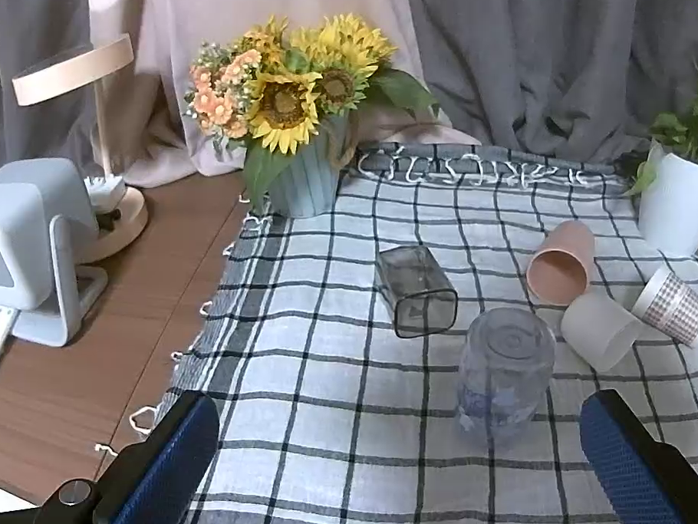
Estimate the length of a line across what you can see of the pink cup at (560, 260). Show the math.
True span: about 7.1 cm
Opposite edges: (540, 245), (588, 282)
Apparent span = sqrt((588 - 540)^2 + (282 - 245)^2) = 61 px
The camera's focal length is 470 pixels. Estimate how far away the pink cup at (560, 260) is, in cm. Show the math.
Distance = focal length * true span / apparent span = 470 * 7.1 / 61 = 54.7 cm
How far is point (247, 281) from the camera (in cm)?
55.0
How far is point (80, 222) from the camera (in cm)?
45.8
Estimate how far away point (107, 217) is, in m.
0.598
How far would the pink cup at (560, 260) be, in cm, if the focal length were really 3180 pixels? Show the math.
Distance = focal length * true span / apparent span = 3180 * 7.1 / 61 = 370.1 cm
